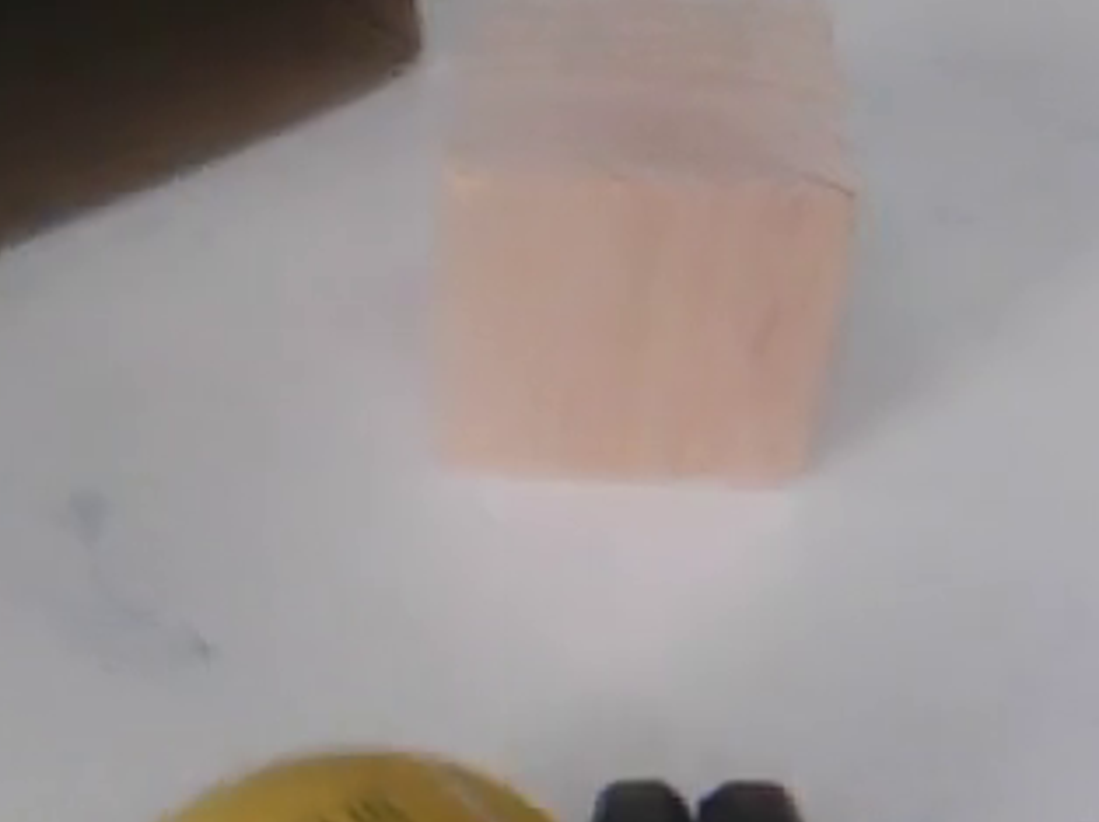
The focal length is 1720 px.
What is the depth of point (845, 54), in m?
0.38
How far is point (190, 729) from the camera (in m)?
0.23
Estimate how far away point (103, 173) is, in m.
0.30
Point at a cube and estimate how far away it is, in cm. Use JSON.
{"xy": [652, 197], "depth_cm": 23.5}
